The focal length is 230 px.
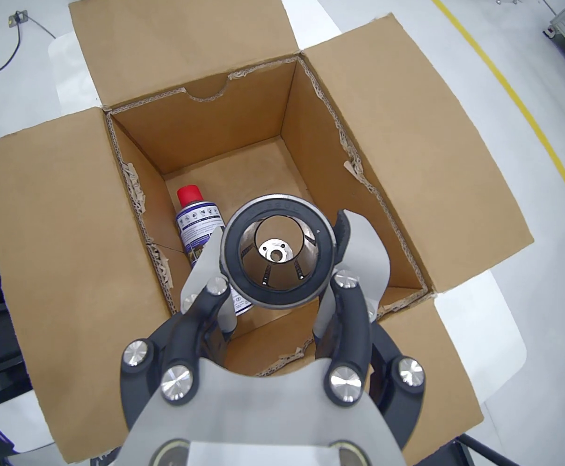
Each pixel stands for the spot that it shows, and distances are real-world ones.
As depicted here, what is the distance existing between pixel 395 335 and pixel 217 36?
0.358 metres

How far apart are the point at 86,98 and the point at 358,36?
1.573 feet

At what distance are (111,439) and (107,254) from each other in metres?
0.147

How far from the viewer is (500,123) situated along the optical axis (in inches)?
56.19

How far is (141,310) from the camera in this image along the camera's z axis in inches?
7.00

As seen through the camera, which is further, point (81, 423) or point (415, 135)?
point (415, 135)

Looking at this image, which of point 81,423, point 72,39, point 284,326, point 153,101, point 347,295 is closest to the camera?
point 347,295

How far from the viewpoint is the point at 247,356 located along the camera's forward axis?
0.236m

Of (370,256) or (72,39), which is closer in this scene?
(370,256)

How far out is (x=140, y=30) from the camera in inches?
8.25

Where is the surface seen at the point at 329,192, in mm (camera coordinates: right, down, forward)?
(64, -58, 323)

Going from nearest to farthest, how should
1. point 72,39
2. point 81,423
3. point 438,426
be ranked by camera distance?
point 81,423 → point 438,426 → point 72,39

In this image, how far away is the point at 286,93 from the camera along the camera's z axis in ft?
0.995

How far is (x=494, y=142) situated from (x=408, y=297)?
181.3cm

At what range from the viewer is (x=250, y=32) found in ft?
0.785

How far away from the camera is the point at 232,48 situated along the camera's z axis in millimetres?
236

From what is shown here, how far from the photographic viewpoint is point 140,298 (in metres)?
0.179

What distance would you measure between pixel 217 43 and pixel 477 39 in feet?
8.109

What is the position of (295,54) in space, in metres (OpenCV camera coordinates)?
(0.015, -0.210, 0.252)

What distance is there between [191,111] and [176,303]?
22.2 cm

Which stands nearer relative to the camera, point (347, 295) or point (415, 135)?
point (347, 295)

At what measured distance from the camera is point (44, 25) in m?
0.953

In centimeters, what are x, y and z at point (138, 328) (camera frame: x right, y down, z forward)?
(-11.9, 7.9, 17.4)
